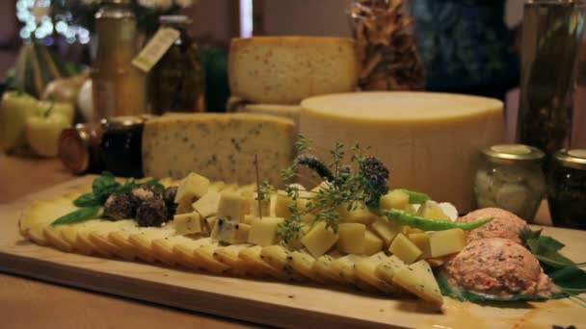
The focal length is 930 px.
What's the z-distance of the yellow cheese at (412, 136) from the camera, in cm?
100.1 cm
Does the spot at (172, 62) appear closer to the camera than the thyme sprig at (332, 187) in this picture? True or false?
false
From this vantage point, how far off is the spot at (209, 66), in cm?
141.6 cm
